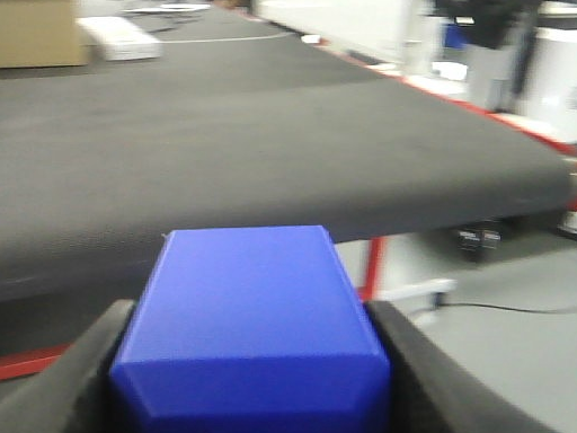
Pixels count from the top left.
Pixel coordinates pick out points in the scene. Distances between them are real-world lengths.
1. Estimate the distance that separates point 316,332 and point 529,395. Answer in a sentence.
As the crow flies, point 316,332 to point 529,395 is 1.682 meters.
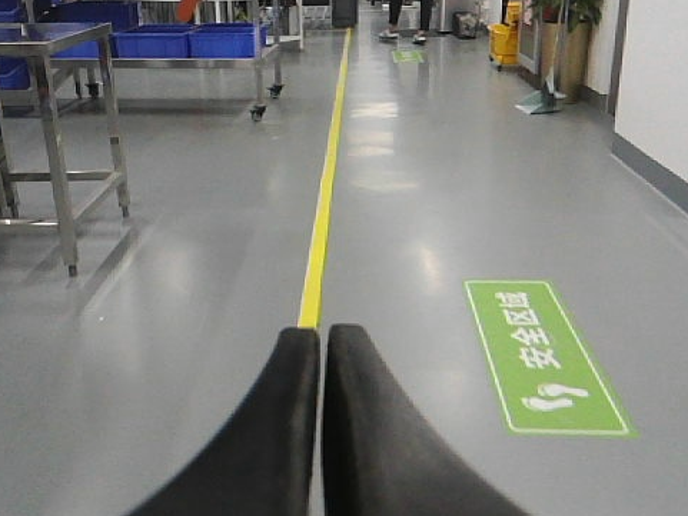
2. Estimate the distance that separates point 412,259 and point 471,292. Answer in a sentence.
As the crow flies, point 412,259 to point 471,292 is 0.291 meters.
